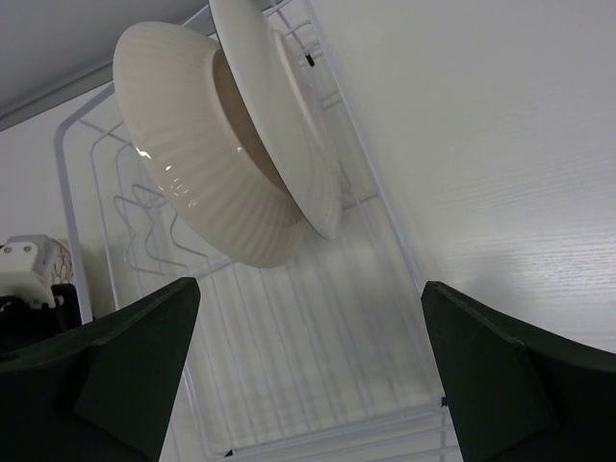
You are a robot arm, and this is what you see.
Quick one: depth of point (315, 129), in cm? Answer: Roughly 24.0 cm.
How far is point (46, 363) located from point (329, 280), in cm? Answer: Roughly 31.1 cm.
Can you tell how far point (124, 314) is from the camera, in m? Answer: Roughly 0.104 m.
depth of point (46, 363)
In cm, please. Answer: Roughly 6.9 cm.
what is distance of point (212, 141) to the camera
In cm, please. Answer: Roughly 22.4 cm.
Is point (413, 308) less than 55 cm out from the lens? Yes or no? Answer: Yes.
